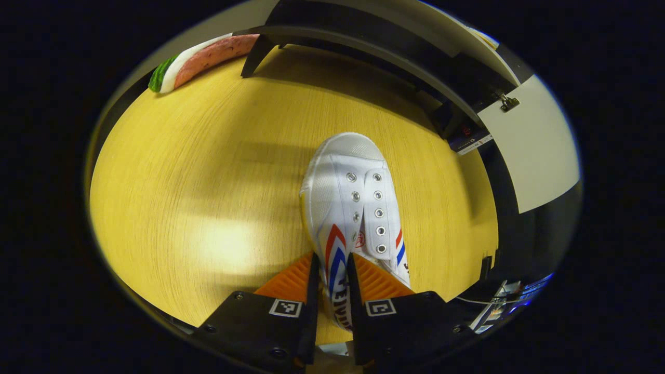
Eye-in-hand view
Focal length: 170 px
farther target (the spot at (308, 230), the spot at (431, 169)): the spot at (431, 169)
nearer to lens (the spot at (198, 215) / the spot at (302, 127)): the spot at (198, 215)
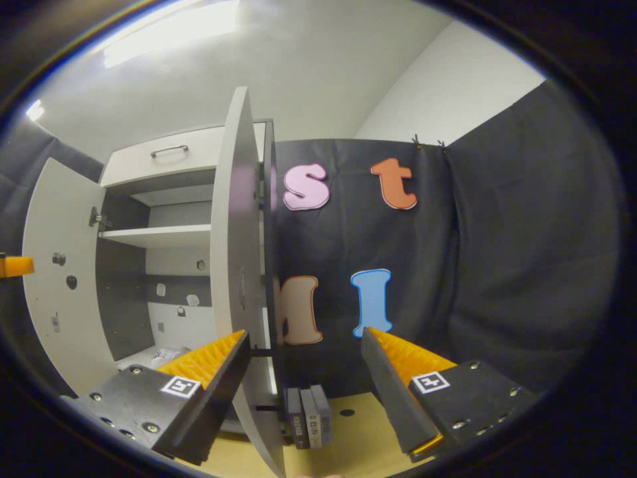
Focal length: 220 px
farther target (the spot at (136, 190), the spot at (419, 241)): the spot at (419, 241)
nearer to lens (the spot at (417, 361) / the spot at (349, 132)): the spot at (417, 361)
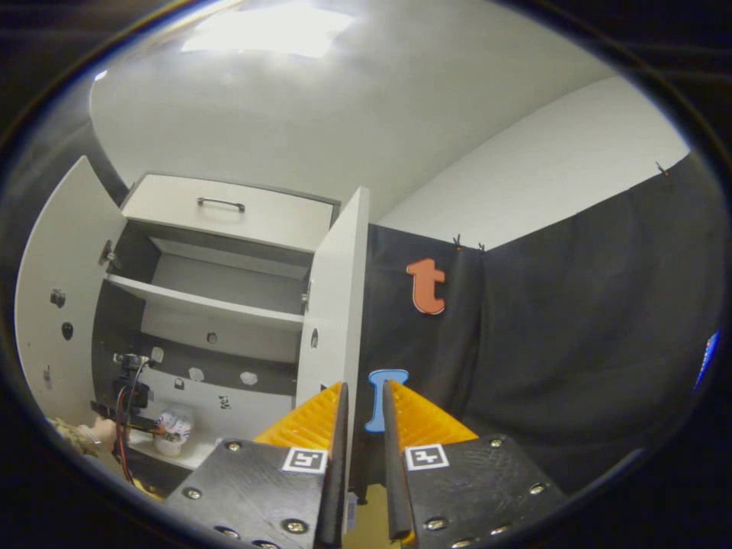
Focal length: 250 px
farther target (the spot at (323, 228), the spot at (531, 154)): the spot at (531, 154)
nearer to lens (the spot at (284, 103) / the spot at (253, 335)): the spot at (253, 335)
